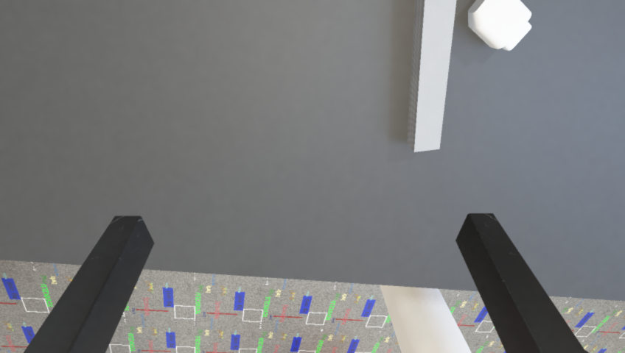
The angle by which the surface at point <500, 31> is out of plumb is 90°.
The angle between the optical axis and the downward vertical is 30°.
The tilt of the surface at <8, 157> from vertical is 90°.
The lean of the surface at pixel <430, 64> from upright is 90°.
